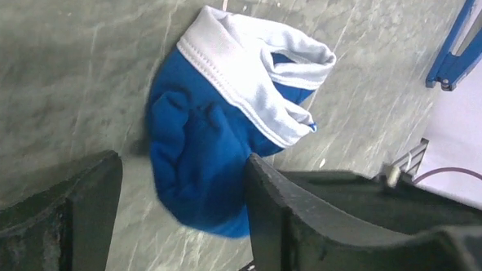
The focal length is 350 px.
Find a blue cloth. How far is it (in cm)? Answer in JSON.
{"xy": [205, 136], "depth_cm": 14.4}
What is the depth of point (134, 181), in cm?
16.5
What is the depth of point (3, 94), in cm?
11.1
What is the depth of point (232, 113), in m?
0.151
